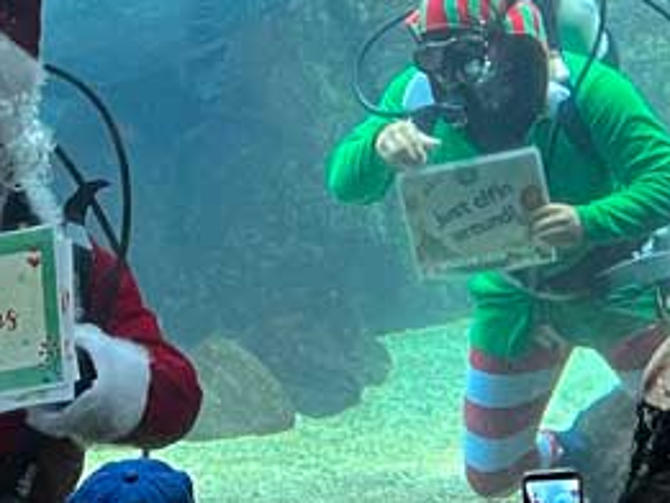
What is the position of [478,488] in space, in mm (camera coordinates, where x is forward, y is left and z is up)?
(5298, -503, -836)

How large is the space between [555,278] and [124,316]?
2361mm

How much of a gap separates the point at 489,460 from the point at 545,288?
2.16ft

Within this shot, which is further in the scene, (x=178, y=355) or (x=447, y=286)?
(x=447, y=286)

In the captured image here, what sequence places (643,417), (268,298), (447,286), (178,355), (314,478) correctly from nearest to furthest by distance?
(643,417) < (178,355) < (314,478) < (268,298) < (447,286)

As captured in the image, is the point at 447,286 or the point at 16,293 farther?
the point at 447,286

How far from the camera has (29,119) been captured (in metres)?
2.96

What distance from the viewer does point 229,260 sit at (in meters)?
10.5

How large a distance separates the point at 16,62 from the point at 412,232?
186cm

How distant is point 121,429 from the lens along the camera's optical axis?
110 inches

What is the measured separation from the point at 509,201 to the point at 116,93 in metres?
5.20

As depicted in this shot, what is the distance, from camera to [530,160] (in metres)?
4.40

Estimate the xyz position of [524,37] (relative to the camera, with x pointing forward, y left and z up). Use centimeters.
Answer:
(470, -60, 68)

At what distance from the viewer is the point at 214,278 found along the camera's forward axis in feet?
34.5

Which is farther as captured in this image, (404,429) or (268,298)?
(268,298)

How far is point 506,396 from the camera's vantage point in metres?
5.11

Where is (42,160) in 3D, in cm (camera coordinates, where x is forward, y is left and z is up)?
(295, 59, 18)

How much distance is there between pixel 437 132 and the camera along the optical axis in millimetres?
4875

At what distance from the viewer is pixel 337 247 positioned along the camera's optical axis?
10.9 meters

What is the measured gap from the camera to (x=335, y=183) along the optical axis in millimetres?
5044

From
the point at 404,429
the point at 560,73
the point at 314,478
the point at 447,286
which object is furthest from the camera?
the point at 447,286

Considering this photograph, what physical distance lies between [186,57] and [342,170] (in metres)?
4.43

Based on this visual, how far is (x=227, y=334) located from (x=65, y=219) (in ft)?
24.2
